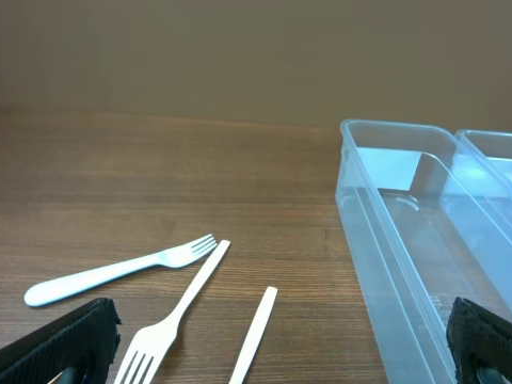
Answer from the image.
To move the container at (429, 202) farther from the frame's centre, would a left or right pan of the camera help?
left
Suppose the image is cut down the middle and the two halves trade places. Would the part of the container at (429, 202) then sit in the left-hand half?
yes
